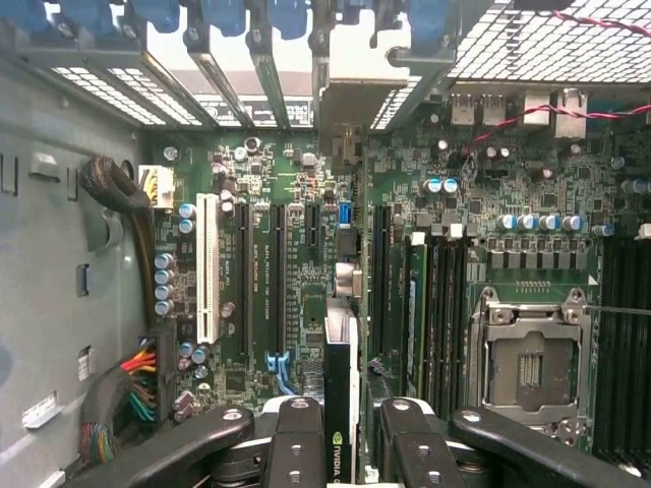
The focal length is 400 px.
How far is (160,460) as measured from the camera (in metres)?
0.080

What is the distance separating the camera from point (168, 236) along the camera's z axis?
238 mm

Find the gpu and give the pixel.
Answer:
(342,351)

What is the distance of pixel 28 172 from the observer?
14.6 cm

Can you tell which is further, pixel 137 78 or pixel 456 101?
pixel 456 101

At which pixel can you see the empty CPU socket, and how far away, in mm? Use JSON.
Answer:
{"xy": [529, 366], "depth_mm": 246}

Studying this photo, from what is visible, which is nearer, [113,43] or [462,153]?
[113,43]

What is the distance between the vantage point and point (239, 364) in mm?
244

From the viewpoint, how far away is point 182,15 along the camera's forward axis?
0.408ft

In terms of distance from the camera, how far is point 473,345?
0.245 m

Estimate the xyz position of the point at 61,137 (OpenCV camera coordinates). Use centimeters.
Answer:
(-10.9, -4.6, 16.4)

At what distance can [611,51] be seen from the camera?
16.7 cm

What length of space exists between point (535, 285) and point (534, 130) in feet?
0.303

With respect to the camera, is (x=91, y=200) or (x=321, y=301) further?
(x=321, y=301)

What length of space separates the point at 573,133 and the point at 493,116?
0.042 meters

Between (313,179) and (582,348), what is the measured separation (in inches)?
7.74

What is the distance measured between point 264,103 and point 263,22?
0.064 m

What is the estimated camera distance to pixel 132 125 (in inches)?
8.67

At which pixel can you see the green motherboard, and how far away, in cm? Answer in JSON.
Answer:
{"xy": [305, 254], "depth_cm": 24.2}

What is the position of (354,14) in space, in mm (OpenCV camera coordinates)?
(9, -73, 125)
